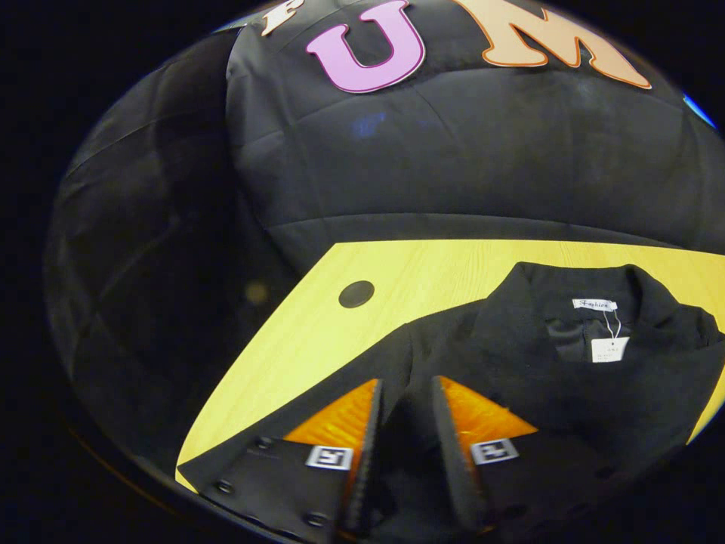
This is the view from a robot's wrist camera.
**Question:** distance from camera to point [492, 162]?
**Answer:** 377 millimeters

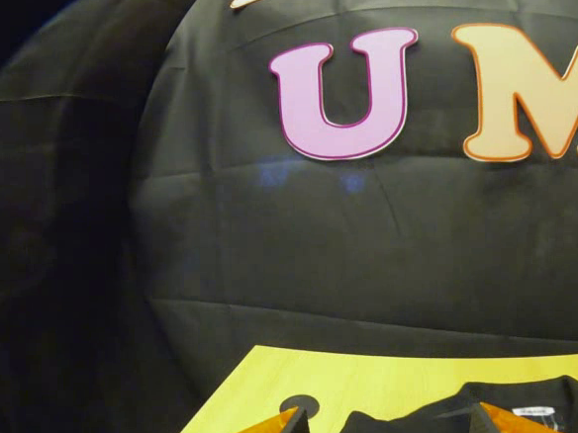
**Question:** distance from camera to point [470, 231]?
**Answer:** 459 millimeters

